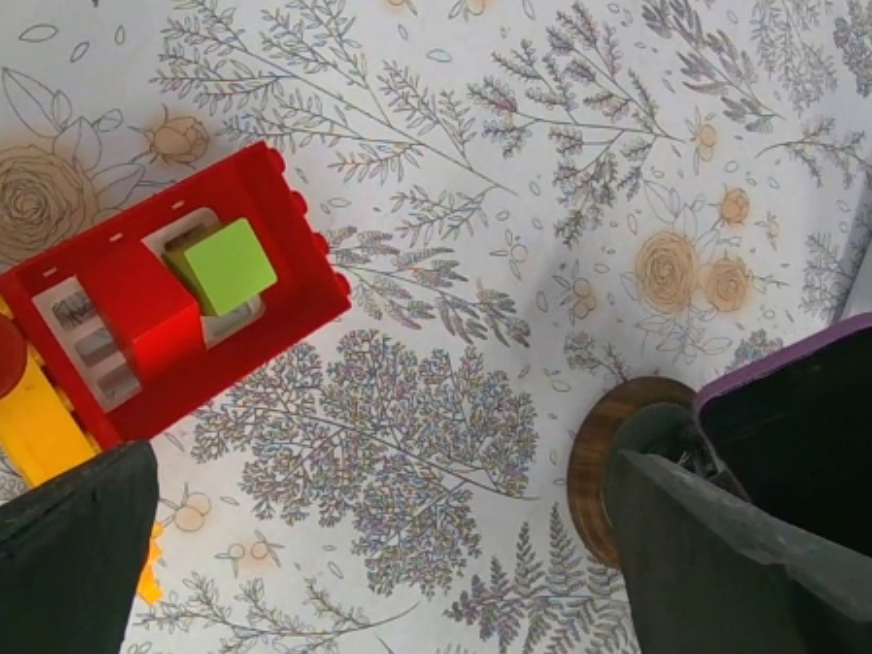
For someone standing behind the camera and facing the same way, is the green block located at (222, 262) to their right or left of the phone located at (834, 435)?
Left.
Suppose the image were accidentally flipped top-to-bottom. On which side of centre would the phone then be, right or left?
Right.
